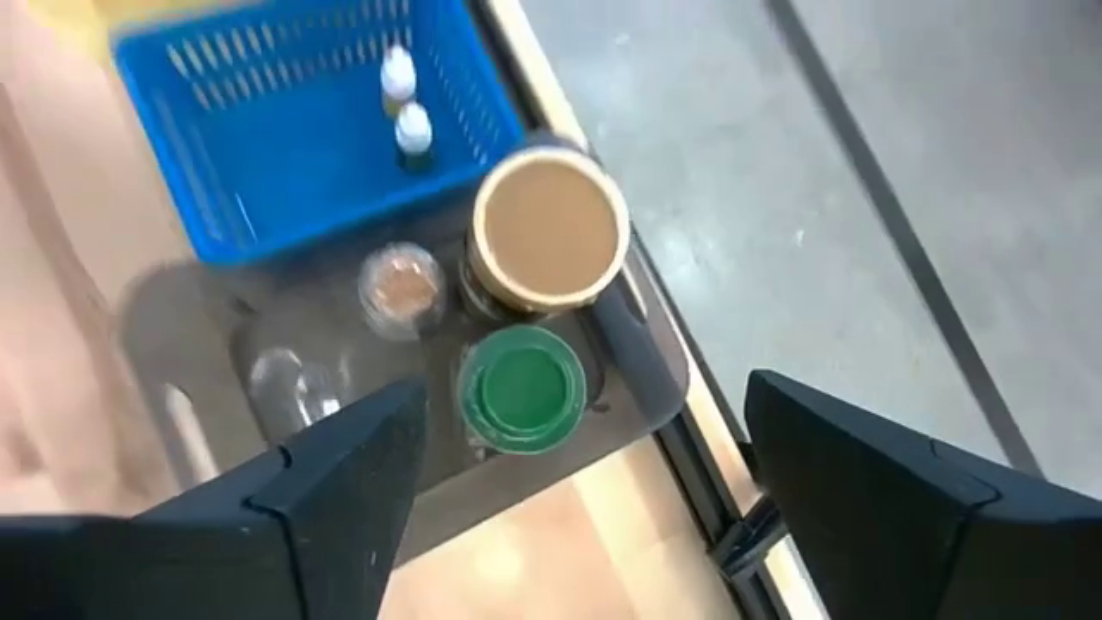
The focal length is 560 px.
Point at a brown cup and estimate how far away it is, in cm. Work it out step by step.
Pixel: (548, 223)
Edge pixels: (548, 147), (548, 312)
Size in pixels = 312 - 147 = 165 px
Real size ≈ 6.2 cm
Depth = focal length × real size / size in pixels = 560 × 6.2 / 165 = 21.0 cm
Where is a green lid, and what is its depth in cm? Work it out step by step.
Pixel: (522, 376)
Edge pixels: (458, 389), (584, 389)
Size in pixels = 584 - 458 = 126 px
Real size ≈ 4.5 cm
Depth = focal length × real size / size in pixels = 560 × 4.5 / 126 = 20.0 cm
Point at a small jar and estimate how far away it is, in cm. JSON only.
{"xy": [415, 126], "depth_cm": 27.7}
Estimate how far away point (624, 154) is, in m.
1.308
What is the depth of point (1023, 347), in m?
1.455
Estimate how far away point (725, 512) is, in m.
0.305
